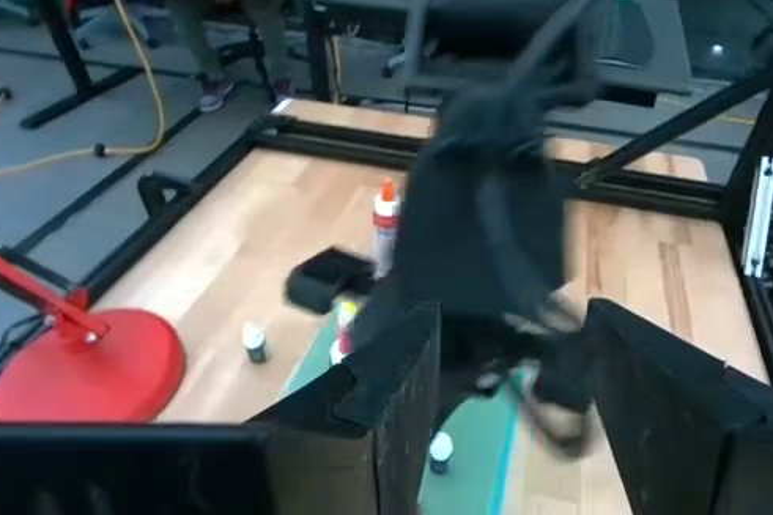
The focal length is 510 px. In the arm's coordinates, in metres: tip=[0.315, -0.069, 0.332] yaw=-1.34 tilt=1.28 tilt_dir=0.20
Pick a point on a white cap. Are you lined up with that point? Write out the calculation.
White cap: pixel (446, 448)
Spot straight below the gripper: below the picture
Offset right in the picture: about 0.010 m
Offset up in the picture: about 0.150 m
Picture right, in the arm's axes = (cos(yaw), sin(yaw)) = (cos(-1.34), sin(-1.34)) = (0.229, -0.973)
Picture up, in the arm's axes = (-sin(yaw), cos(yaw)) = (0.973, 0.229)
Move = offset right * picture right + offset up * picture up = 0.010 * (0.229, -0.973) + 0.150 * (0.973, 0.229) = (0.148, 0.025) m
New position = tip + move = (0.315, -0.069) + (0.148, 0.025) = (0.463, -0.044) m
Distance to move = sqrt(0.148^2 + 0.025^2) = 0.150 m
Lined up (within 0.02 m)? 0.150 >= 0.02, so no
